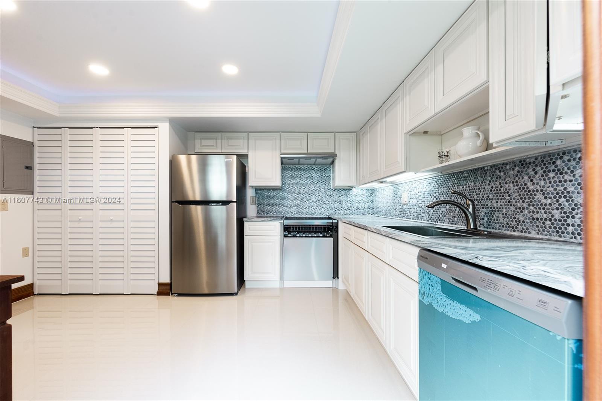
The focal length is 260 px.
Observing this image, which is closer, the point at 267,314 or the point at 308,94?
the point at 267,314

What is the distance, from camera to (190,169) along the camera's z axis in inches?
125

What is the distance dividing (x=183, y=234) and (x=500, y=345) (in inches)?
122

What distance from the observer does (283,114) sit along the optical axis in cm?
314

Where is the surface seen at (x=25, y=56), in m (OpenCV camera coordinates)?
(-2.45, -1.28, 2.34)

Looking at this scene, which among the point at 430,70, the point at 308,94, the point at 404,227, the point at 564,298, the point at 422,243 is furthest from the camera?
the point at 308,94

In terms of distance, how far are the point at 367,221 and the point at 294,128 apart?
164cm

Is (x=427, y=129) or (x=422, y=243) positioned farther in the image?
(x=427, y=129)

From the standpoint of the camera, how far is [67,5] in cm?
177

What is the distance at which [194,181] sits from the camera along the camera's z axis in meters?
3.18

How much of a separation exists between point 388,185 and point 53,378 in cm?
352

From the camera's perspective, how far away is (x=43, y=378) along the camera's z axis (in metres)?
1.68

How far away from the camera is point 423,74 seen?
1891 mm

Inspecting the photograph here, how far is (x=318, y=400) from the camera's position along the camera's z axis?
148cm

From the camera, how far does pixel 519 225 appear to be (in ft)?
4.85

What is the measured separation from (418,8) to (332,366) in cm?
223

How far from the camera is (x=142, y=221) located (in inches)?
127

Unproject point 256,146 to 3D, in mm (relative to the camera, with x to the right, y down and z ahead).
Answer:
(-630, -770, 3760)

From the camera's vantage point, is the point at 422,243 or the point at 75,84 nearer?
the point at 422,243

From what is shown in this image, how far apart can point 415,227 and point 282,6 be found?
6.18 feet

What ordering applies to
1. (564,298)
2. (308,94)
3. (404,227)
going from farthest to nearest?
(308,94)
(404,227)
(564,298)

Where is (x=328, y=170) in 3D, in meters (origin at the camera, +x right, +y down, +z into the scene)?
(0.43, -0.47, 4.13)

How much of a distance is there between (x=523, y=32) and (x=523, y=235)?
991mm
